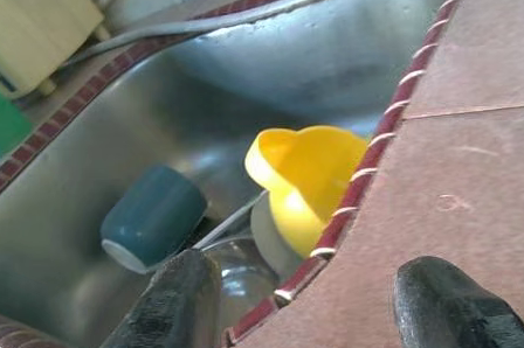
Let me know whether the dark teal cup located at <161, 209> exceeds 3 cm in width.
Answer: yes
